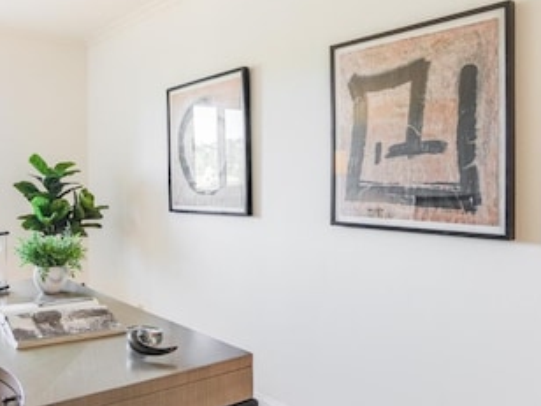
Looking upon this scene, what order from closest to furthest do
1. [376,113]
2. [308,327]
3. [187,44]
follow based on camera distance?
[376,113], [308,327], [187,44]

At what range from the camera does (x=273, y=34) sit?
107 inches

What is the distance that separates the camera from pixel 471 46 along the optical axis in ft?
6.32

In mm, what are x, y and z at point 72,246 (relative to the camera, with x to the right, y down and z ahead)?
(-782, 172, 2045)

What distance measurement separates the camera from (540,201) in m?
1.82

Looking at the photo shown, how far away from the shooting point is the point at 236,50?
9.64 ft

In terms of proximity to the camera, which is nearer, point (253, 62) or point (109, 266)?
point (253, 62)

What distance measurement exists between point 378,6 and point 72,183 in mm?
3061

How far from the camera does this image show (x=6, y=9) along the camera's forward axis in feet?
11.5

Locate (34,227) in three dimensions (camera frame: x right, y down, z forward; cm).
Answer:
(-168, 17, 364)

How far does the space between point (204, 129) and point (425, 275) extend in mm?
1593

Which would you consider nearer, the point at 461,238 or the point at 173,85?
the point at 461,238

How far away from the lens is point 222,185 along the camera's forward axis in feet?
10.0

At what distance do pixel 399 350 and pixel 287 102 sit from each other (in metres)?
1.25

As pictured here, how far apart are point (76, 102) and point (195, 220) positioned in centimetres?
188

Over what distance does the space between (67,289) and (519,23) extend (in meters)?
1.95

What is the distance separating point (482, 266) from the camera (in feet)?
6.47

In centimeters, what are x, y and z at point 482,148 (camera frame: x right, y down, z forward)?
(72, -19, 190)

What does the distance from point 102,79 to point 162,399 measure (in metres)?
3.50

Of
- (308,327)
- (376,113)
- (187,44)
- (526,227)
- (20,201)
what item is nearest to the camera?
(526,227)

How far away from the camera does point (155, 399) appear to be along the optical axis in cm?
126

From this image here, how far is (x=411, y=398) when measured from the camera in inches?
86.6

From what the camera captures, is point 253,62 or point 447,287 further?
point 253,62
